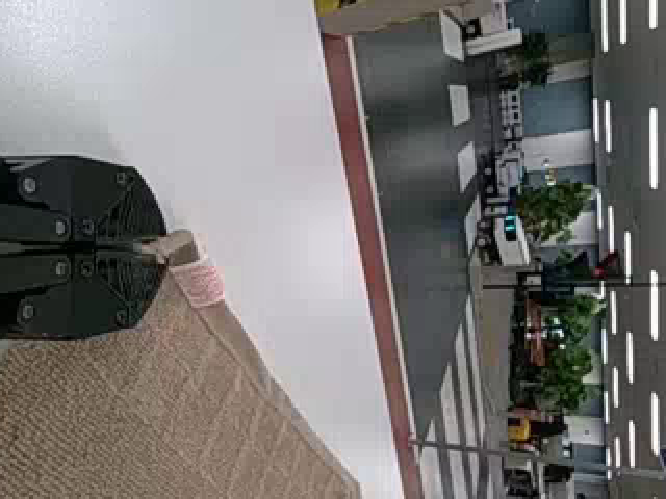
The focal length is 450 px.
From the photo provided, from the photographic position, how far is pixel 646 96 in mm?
7185

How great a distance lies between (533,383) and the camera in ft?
31.501

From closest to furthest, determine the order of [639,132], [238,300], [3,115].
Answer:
[3,115], [238,300], [639,132]

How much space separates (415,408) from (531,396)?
7.128 m

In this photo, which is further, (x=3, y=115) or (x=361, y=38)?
(x=361, y=38)

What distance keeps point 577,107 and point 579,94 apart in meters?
0.316

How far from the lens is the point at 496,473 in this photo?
23.125ft

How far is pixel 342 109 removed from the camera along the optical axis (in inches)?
104.08

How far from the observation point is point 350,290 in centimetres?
41.9

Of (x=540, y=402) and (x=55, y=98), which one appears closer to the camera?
(x=55, y=98)

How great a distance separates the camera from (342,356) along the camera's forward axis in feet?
1.303

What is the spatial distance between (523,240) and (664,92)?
273.8cm

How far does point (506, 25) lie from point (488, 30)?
341mm

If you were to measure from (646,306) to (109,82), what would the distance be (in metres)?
9.580

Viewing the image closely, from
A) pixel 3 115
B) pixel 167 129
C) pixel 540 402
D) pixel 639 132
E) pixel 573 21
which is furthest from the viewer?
pixel 573 21

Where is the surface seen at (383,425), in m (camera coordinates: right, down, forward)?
(0.053, 0.185, 0.475)

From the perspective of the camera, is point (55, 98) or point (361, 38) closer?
point (55, 98)

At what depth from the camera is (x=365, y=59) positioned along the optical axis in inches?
120.83

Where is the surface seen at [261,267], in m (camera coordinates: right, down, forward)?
(-0.048, 0.012, 0.297)

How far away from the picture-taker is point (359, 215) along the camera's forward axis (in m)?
2.772

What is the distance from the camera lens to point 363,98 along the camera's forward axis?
2996mm

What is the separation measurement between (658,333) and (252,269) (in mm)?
8862

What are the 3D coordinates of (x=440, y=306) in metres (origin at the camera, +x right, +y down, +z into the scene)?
(1.079, 0.579, 4.601)
